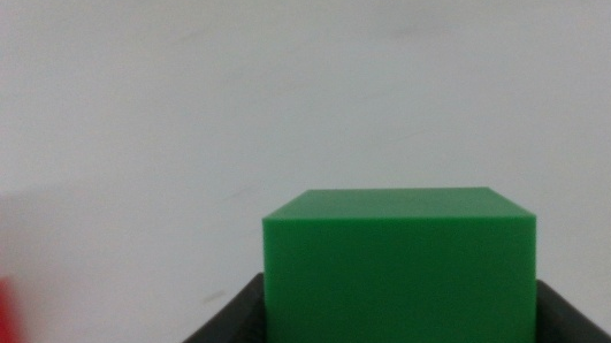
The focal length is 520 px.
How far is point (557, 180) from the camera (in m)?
0.27
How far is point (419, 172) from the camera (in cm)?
27.4
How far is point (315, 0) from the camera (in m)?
0.28
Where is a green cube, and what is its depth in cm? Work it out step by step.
Position in the image: (399, 268)
Endpoints: (265, 285), (534, 285)
Apparent size = 534 − 265 = 269 px
Real size ≈ 5.2 cm
Distance from the camera = focal length × real size ÷ apparent size = 520 × 5.2 ÷ 269 = 10.1 cm
